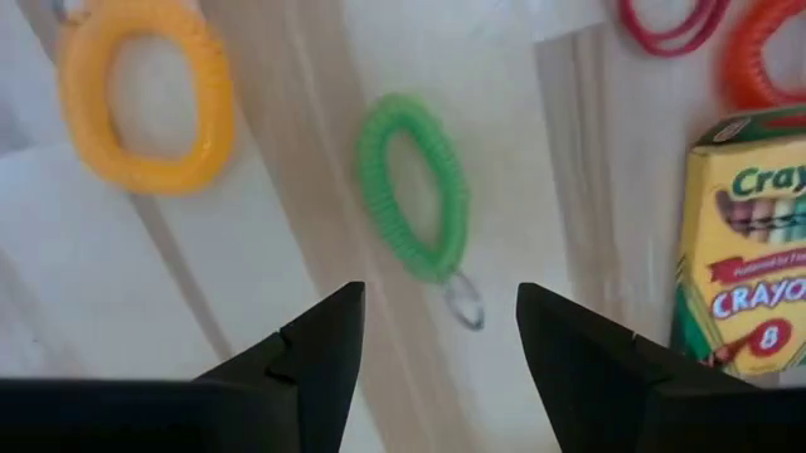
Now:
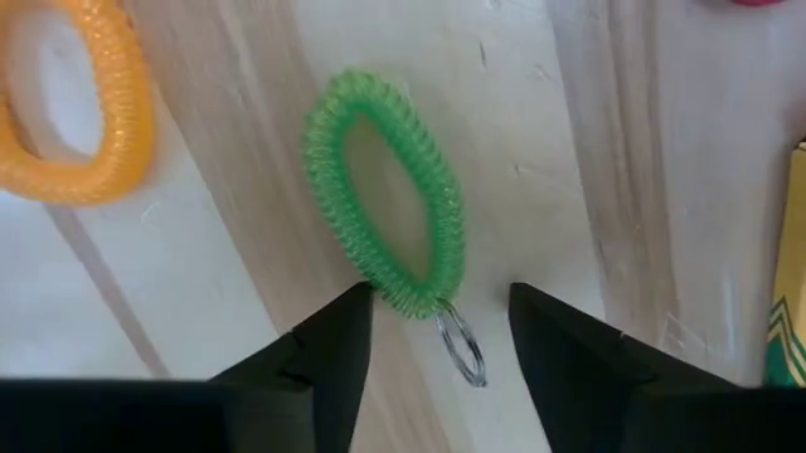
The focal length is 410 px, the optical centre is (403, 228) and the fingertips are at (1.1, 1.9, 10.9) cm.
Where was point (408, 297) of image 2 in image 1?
[423, 266]
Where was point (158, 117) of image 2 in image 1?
[238, 124]
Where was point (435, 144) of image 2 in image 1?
[453, 151]
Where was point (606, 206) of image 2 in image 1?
[569, 194]
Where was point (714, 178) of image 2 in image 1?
[642, 170]
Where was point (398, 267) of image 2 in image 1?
[417, 244]
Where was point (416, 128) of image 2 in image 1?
[441, 139]
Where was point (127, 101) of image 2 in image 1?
[218, 111]
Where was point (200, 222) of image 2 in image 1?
[263, 208]
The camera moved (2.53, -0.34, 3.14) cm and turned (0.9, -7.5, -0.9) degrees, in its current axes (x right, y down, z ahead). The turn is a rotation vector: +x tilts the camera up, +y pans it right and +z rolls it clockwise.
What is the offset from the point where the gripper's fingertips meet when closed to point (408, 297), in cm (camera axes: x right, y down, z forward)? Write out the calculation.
Same point in image 1: (423, 266)
Lens distortion: small
With the camera's turn undone = (423, 266) rotated by (-0.9, 7.5, 0.9) degrees = (477, 274)
Shift in x = 477 - 408 = 69 px
Pixels from centre = 477 - 403 = 74 px
Depth = (focal length · move right - pixels from centre · move ahead) / shift = (410 · 2.53 - 74 · 3.14) / 69 = (1037.3 - 232.36) / 69 = 804.94 / 69 = 11.7 cm
Right of the camera = (x - centre x) · depth / focal length = (408 - 403) · 11.7 / 410 = 0.1 cm
Down from the camera = (y - centre y) · depth / focal length = (297 - 228) · 11.7 / 410 = 2.0 cm
From the fingertips = (right, down, depth) - fingertips = (0.1, 2.0, 11.7) - (1.1, 1.9, 10.9) = (-1.0, 0.1, 0.8) cm
Would the fingertips close on that exact spot? maybe
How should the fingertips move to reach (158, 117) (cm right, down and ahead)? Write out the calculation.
Same point in image 1: (238, 124)
Lens distortion: small
With the camera's turn undone = (238, 124) rotated by (-0.9, 7.5, 0.9) degrees = (300, 133)
Shift in x = 300 - 158 = 142 px
Pixels from centre = 300 - 403 = -103 px
Depth = (focal length · move right - pixels from centre · move ahead) / shift = (410 · 2.53 - (-103) · 3.14) / 142 = (1037.3 - (-323.42)) / 142 = 1360.72 / 142 = 9.6 cm
Right of the camera = (x - centre x) · depth / focal length = (158 - 403) · 9.6 / 410 = -5.7 cm
Down from the camera = (y - centre y) · depth / focal length = (117 - 228) · 9.6 / 410 = -2.6 cm
From the fingertips = (right, down, depth) - fingertips = (-5.7, -2.6, 9.6) - (1.1, 1.9, 10.9) = (-6.8, -4.5, -1.3) cm
Would the fingertips close on that exact spot? no
